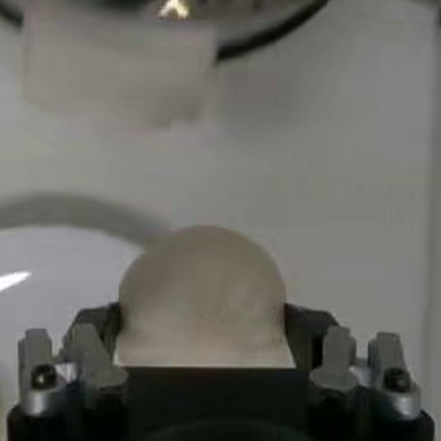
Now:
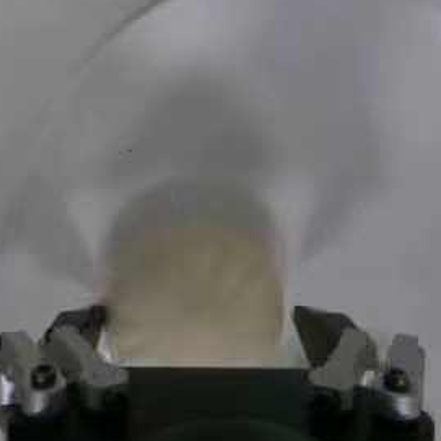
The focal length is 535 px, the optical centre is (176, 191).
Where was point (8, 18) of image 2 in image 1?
out of view
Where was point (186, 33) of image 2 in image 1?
out of view
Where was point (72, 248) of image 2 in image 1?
out of view
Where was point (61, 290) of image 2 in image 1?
out of view
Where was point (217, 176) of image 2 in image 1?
out of view
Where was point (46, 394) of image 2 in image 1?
on the gripper
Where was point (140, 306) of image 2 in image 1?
out of view
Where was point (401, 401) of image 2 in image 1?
on the gripper
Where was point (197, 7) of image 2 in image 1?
out of view
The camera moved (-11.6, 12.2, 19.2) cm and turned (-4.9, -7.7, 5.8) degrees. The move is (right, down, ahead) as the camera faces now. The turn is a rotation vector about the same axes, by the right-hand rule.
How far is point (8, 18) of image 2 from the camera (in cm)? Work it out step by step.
Same point in image 1: out of view, so can't triangulate
Depth ~ 24.9 cm
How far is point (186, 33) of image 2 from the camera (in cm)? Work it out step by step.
Same point in image 1: out of view, so can't triangulate
Depth ~ 24.1 cm
